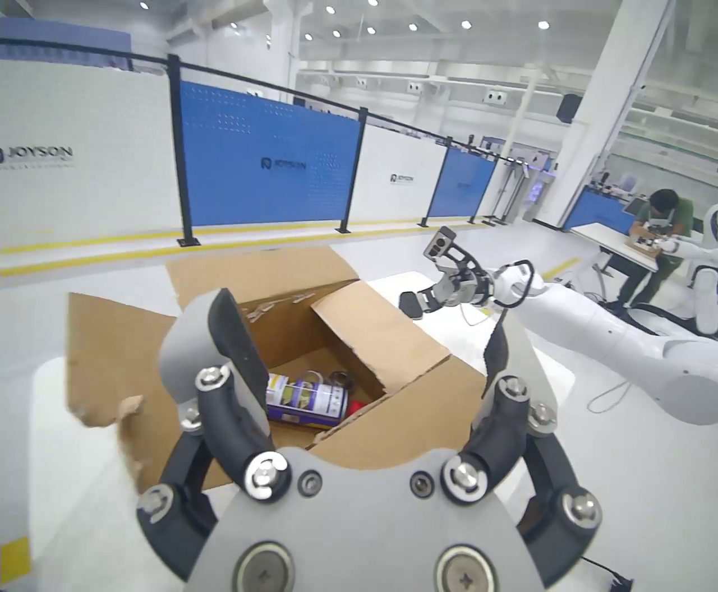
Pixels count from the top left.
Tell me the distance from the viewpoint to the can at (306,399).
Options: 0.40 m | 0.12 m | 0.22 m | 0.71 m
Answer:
0.40 m
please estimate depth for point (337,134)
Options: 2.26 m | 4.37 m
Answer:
2.26 m
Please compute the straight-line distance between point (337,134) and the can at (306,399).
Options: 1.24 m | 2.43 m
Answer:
2.43 m
